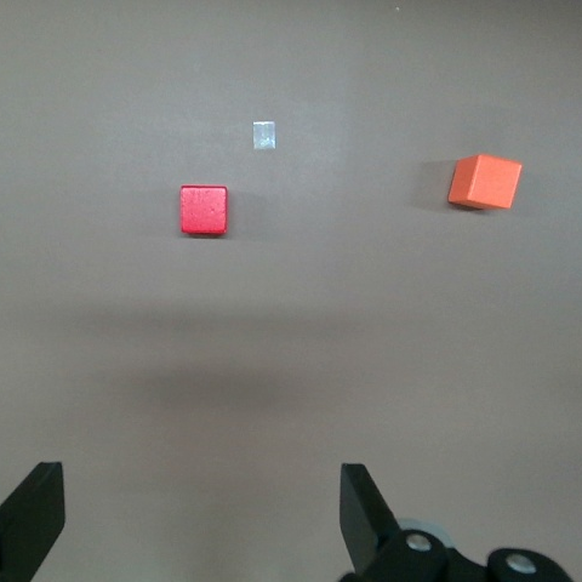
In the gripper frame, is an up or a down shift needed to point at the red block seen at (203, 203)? Up
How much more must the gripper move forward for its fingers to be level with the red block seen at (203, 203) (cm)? ~33.7 cm
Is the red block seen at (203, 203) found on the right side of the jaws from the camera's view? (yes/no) No
